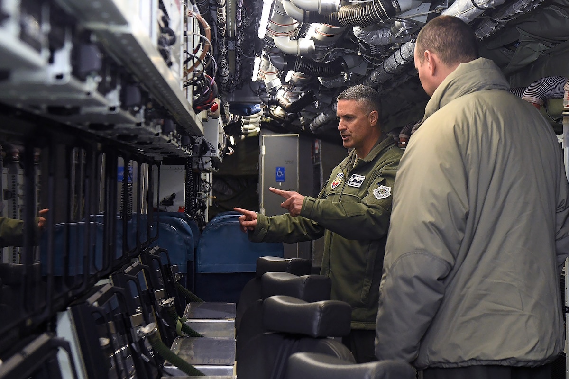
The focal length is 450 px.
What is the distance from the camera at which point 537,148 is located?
1.57m

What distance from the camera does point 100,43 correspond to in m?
0.95

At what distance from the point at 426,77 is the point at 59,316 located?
5.09 feet

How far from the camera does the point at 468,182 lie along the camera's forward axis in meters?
1.50

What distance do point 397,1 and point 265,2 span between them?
843mm

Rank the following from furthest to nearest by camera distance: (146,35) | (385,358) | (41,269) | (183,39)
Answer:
(183,39) > (385,358) > (41,269) > (146,35)

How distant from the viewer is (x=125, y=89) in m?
1.18

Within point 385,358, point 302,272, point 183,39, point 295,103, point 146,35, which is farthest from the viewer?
point 295,103

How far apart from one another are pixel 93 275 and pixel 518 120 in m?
1.60

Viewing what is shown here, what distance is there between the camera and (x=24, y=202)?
3.76 ft

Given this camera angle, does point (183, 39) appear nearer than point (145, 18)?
No

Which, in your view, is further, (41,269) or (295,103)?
(295,103)

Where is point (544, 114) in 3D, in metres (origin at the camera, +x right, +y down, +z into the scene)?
(1.74, -0.50, 3.02)

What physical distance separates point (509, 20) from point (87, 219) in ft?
8.11

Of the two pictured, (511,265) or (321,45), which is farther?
(321,45)

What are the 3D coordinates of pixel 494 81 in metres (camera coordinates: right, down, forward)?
(0.75, -0.39, 1.62)

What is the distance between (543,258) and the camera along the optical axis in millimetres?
1465

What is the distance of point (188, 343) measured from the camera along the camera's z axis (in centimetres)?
246

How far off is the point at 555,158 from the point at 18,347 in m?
1.78

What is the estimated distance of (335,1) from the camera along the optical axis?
2.92 metres

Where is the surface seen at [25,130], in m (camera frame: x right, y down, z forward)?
(-0.66, -0.15, 1.15)

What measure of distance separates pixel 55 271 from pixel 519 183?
1.52 meters

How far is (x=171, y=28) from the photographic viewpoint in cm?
145
